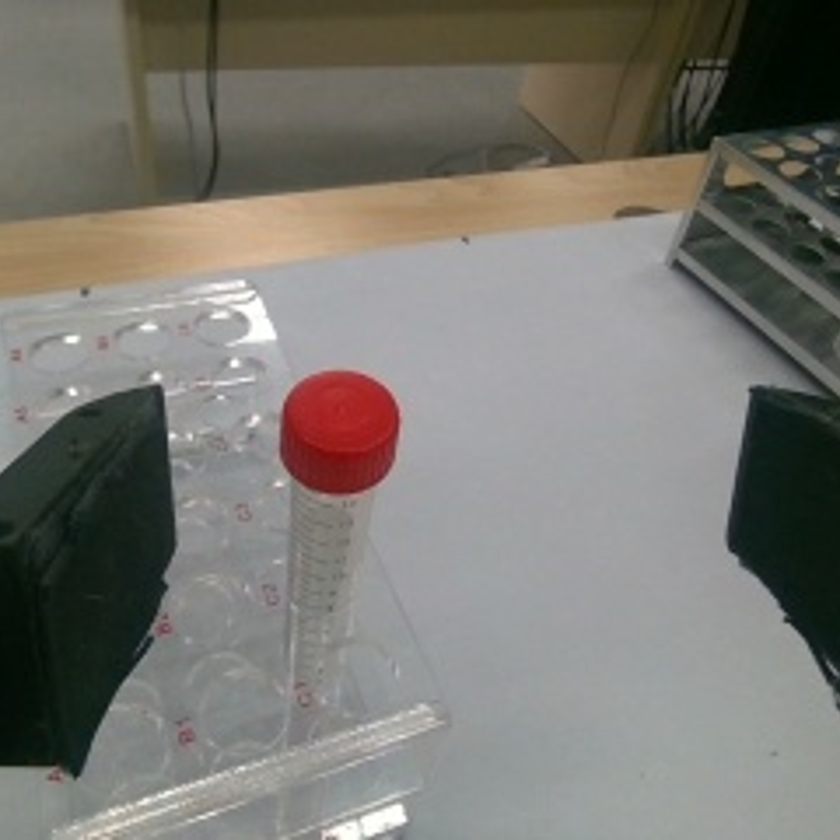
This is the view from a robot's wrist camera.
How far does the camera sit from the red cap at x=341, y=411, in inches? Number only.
5.2
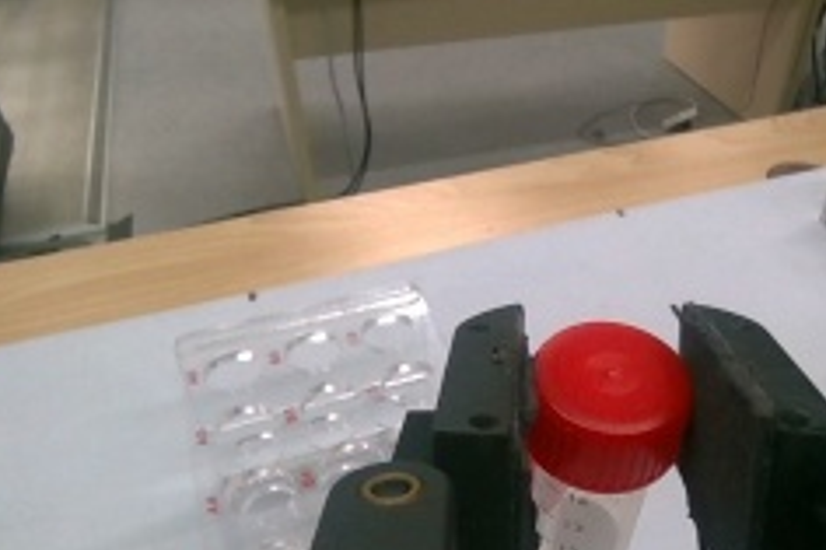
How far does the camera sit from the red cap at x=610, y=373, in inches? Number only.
3.9
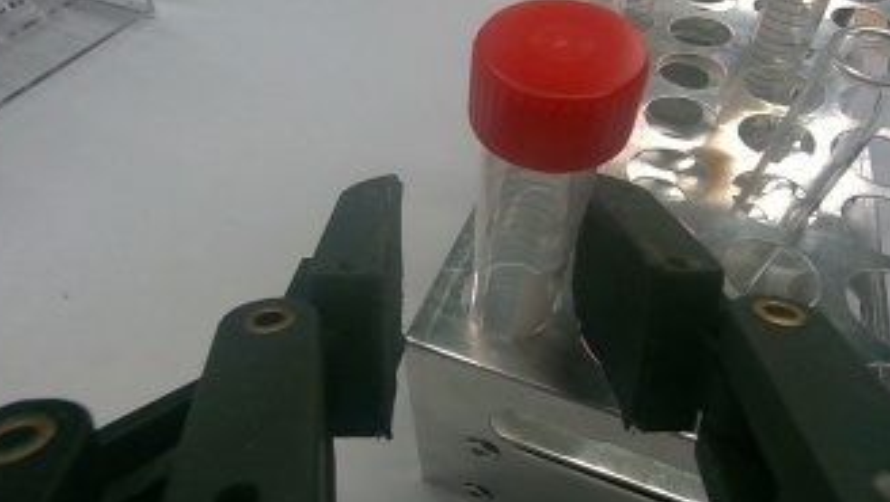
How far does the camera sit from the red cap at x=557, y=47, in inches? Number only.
2.7
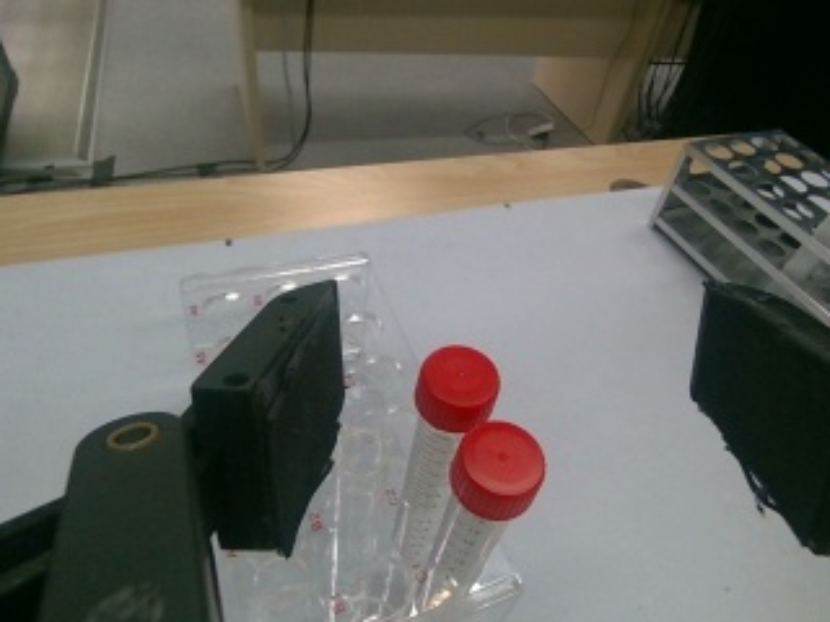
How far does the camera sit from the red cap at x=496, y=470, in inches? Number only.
5.0
